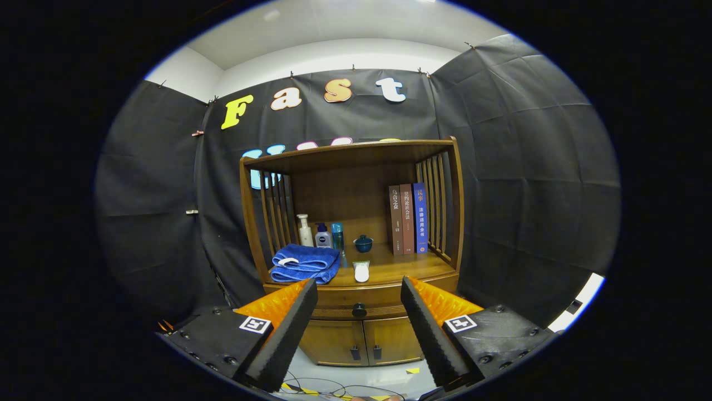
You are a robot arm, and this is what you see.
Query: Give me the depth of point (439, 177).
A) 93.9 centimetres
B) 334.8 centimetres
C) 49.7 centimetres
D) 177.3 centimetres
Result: C
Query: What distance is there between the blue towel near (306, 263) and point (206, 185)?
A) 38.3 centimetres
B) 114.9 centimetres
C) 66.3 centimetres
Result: B
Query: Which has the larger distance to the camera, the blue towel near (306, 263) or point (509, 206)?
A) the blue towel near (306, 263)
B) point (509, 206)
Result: B
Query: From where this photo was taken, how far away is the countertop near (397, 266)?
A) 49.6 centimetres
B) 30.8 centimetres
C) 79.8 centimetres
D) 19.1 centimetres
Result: A
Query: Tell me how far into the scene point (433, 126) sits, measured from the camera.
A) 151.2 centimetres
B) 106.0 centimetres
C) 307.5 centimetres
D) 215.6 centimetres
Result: B
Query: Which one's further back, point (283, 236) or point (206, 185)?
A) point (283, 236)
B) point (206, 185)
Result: B
